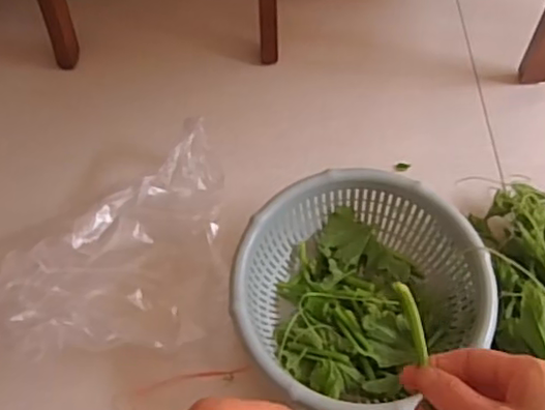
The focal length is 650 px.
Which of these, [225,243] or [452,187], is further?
[452,187]

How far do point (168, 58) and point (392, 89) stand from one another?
35.7cm

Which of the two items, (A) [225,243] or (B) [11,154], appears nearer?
(A) [225,243]

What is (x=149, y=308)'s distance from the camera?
2.456 ft

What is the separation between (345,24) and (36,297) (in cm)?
63.1

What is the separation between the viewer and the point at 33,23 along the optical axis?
108.0cm

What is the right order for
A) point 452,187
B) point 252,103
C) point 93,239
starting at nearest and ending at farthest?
point 93,239, point 452,187, point 252,103

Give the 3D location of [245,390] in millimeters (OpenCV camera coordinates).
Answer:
(-31, 215, 775)

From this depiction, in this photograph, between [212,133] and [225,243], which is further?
[212,133]

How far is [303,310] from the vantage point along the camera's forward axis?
2.526 ft

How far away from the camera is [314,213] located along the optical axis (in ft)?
2.685

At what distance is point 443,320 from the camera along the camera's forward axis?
0.762 metres

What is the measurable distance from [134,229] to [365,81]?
1.415 feet

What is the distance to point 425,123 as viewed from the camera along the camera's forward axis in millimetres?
949

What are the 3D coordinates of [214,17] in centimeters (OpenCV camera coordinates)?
(-9.9, -32.2, 108.7)

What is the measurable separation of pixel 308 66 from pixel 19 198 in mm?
466

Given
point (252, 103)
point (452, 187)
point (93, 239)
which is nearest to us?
point (93, 239)

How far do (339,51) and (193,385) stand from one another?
0.544 meters

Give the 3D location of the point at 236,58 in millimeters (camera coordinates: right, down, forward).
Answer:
(-57, -232, 1008)

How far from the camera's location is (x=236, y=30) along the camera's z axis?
1.046 m

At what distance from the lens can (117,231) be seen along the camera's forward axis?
76.6 cm

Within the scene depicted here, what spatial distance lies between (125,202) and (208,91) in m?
0.274

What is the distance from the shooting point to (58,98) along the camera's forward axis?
38.49 inches
